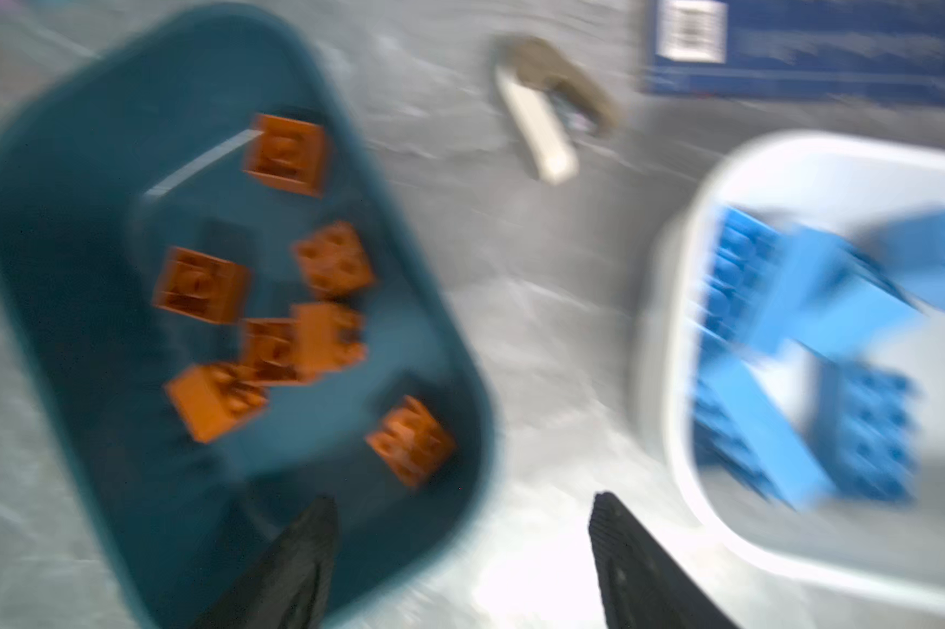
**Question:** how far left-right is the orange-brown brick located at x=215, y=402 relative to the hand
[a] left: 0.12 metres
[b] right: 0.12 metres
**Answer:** a

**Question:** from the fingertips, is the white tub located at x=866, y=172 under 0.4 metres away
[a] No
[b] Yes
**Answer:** b

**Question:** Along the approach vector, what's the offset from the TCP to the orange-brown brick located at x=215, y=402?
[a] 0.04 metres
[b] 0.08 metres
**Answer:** b

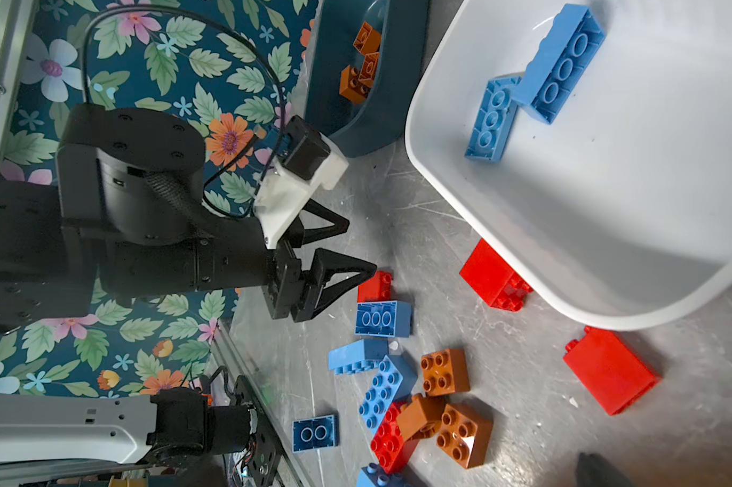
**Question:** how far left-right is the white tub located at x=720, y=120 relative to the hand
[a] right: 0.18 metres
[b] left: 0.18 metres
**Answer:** a

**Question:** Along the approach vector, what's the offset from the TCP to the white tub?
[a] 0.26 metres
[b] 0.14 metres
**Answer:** b

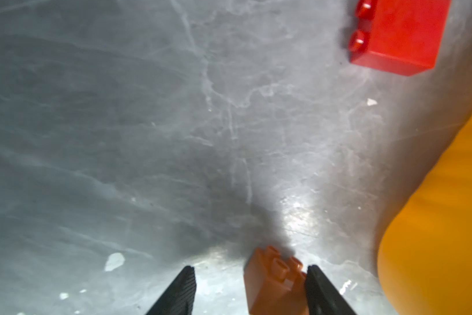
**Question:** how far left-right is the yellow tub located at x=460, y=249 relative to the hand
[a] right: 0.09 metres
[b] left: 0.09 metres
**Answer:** a

